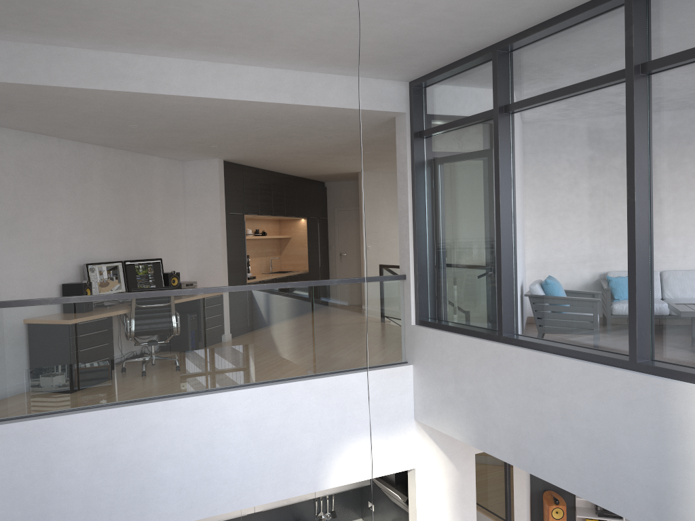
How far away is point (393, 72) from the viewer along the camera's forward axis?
5.57 meters

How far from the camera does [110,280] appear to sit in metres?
7.25

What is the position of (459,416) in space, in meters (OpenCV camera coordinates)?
(1.00, 1.39, 5.36)

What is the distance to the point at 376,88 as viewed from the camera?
576 centimetres

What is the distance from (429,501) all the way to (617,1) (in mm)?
4800

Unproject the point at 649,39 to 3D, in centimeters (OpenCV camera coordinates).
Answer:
(187, -137, 372)

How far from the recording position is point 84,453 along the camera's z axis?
4674mm

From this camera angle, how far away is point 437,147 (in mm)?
5759

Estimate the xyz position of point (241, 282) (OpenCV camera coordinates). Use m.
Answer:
(-1.66, 0.34, 9.41)

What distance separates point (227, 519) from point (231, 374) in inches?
118

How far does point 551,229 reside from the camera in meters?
4.51

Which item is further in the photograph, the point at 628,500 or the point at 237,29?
the point at 237,29

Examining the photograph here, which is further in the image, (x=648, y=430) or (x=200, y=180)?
(x=200, y=180)

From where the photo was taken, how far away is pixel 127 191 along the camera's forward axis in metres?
7.80

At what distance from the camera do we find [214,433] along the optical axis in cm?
513

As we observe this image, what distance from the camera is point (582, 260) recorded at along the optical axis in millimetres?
4264

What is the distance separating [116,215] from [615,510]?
6324 millimetres

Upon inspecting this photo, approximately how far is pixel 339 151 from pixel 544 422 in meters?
5.12

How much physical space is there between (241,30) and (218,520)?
5.70 meters

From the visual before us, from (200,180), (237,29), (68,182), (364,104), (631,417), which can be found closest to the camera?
(631,417)

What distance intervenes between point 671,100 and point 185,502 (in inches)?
184

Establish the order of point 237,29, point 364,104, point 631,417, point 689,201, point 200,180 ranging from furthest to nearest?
point 200,180 > point 364,104 > point 237,29 > point 631,417 > point 689,201

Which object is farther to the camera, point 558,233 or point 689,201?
point 558,233
